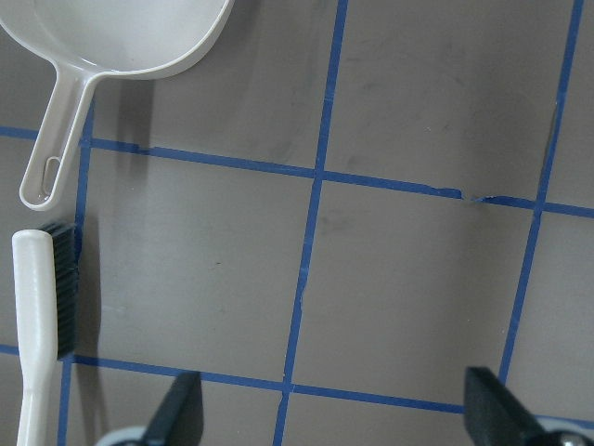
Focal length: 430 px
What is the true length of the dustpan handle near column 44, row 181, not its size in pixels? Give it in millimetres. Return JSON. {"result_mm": 139}
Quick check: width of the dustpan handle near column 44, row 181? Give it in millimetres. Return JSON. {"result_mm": 37}
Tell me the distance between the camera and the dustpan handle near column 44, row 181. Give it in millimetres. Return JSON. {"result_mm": 414}
